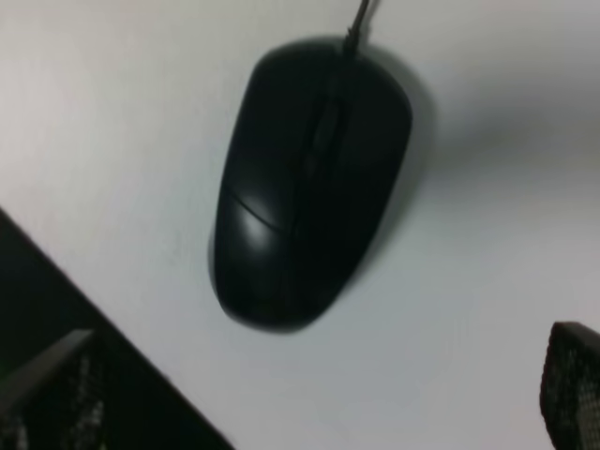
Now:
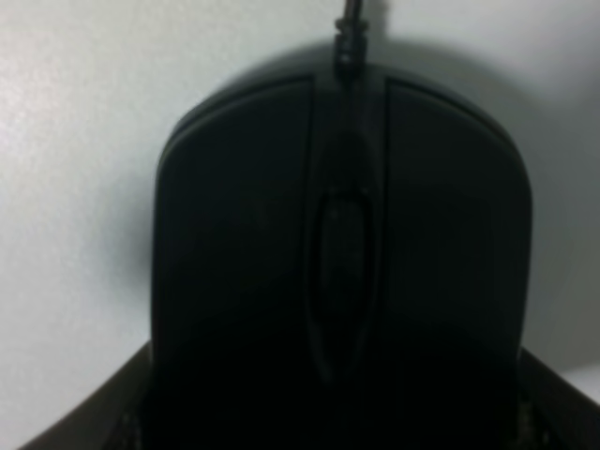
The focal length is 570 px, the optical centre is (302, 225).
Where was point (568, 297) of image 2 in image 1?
[408, 193]
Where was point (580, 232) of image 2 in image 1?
[415, 154]
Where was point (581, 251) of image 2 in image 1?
[415, 166]
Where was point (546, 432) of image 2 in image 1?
on the gripper
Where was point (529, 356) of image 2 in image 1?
on the gripper
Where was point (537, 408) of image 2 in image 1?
on the gripper
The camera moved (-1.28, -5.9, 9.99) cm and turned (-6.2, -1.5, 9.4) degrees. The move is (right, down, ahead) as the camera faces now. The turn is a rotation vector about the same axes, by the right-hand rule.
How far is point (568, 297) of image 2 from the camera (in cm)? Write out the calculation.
In image 1: (408, 193)
Lens distortion: small
Without the rotation = (408, 193) rotated by (6.2, 1.5, -9.4) degrees = (413, 112)
Disparity in y = 112 - 297 = -185 px
Pixels from centre = 112 - 225 = -113 px
Depth = (focal length · move down - pixels from centre · move ahead) / disparity = (570 · (-5.9) - (-113) · 9.99) / (-185) = (-3363 - (-1128.87)) / (-185) = -2234.13 / (-185) = 12.1 cm
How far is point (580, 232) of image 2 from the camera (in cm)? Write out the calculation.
In image 1: (415, 154)
Lens distortion: small
Without the rotation = (415, 154) rotated by (6.2, 1.5, -9.4) degrees = (415, 71)
Disparity in x = 415 - 580 = -165 px
Pixels from centre = 415 - 302 = 113 px
Depth = (focal length · move right - pixels from centre · move ahead) / disparity = (570 · (-1.28) - 113 · 9.99) / (-165) = (-729.6 - 1128.87) / (-165) = -1858.47 / (-165) = 11.3 cm
